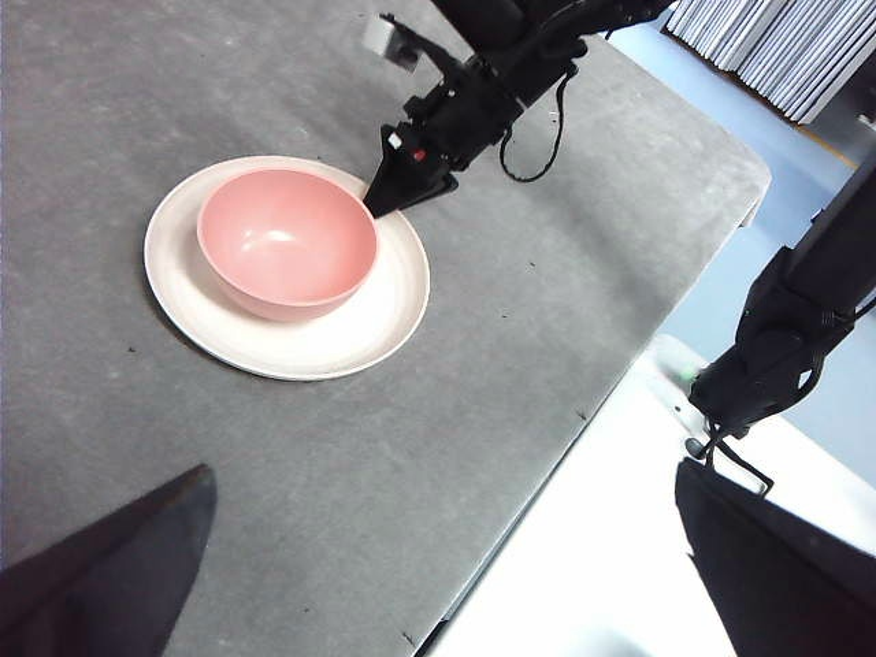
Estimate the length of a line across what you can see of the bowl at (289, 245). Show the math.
True span ≈ 11.7 cm
Edges: (250, 171), (329, 310)
Span in the image = √((329 - 250)² + (310 - 171)²) = 160 px
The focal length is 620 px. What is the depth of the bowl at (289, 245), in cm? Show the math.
Depth = focal length × true span / span in the image = 620 × 11.7 / 160 = 45.3 cm
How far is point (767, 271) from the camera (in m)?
0.465
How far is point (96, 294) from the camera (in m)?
0.415
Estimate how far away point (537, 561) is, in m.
0.415
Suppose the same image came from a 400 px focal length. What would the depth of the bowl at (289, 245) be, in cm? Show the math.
Depth = focal length × true span / span in the image = 400 × 11.7 / 160 = 29.2 cm
